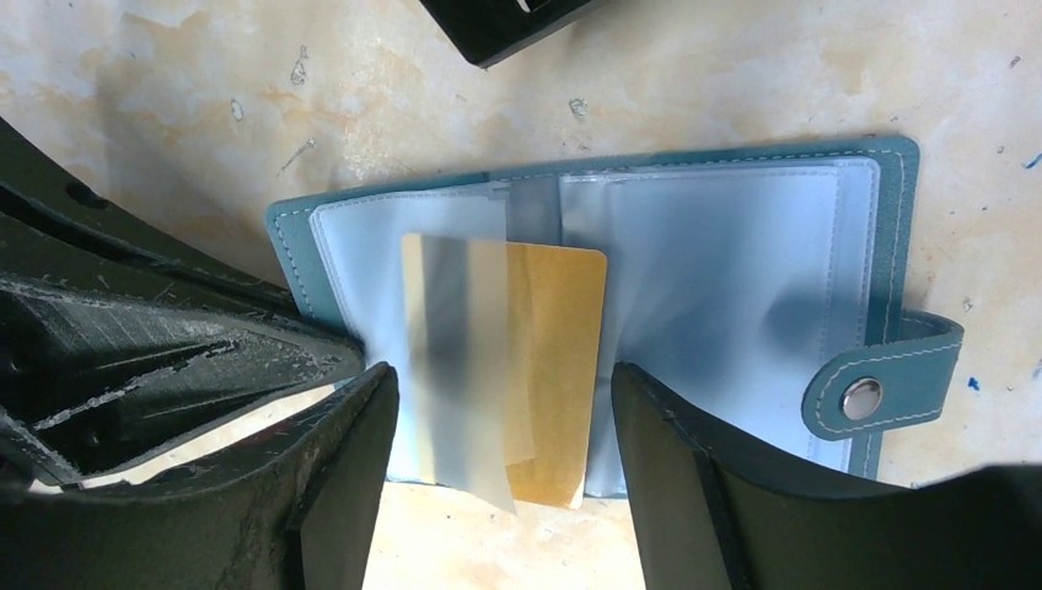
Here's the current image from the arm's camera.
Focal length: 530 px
Seen by the camera, which item is not farther left, the tan-yellow credit card located at x=504, y=298 or the metal snap located at x=863, y=396?
Answer: The metal snap.
If x-coordinates increased from the right edge toward the left edge, would the metal snap located at x=863, y=396 have a higher x-coordinate than the tan-yellow credit card located at x=504, y=298?
Answer: No.
